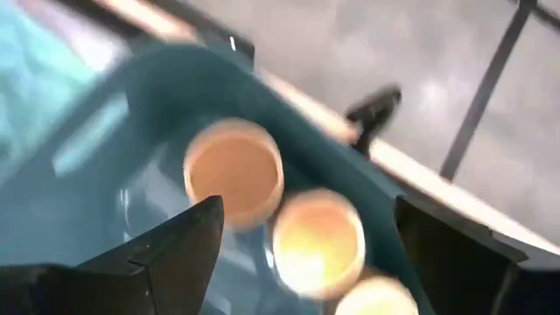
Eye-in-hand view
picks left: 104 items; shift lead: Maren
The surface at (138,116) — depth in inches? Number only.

7.9

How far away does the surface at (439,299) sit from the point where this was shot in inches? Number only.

3.2

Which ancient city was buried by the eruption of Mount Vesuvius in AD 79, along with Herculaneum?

Pompeii

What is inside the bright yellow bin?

The bin is dark teal, not yellow; it holds rounded tan or orange items.

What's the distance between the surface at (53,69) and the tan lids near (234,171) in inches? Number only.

8.2

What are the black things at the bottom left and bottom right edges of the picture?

They are the fingers of the gripper that the camera is mounted on.

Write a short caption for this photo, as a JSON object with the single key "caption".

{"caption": "A blurry view past a gripper into a tub of round-topped items"}

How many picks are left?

There are 104 items left to pick.

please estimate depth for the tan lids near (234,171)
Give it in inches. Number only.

6.7

